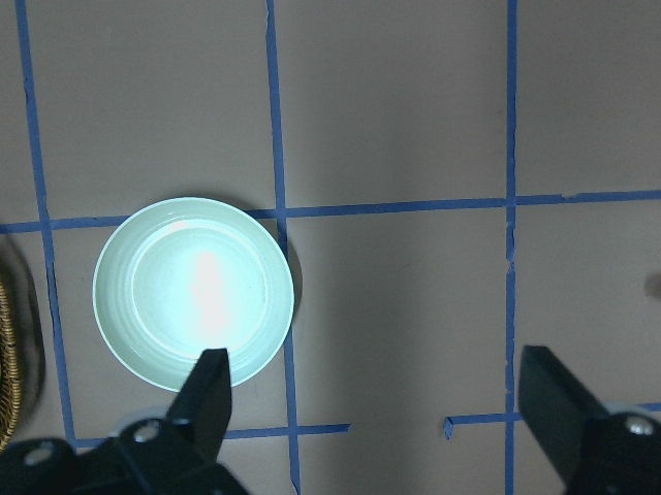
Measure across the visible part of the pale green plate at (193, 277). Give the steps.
True size ≈ 19.4 cm
Edge pixels: (93, 301), (291, 284)
Size in the image = √((291 − 93)² + (301 − 284)²) = 199 px
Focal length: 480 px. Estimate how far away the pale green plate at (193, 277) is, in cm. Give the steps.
Distance from the camera = focal length × true size / size in the image = 480 × 19.4 / 199 = 46.8 cm
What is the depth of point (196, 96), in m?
0.473
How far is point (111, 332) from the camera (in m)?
0.479
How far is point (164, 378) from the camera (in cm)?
49.0
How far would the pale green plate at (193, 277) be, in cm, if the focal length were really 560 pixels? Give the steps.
Distance from the camera = focal length × true size / size in the image = 560 × 19.4 / 199 = 54.6 cm
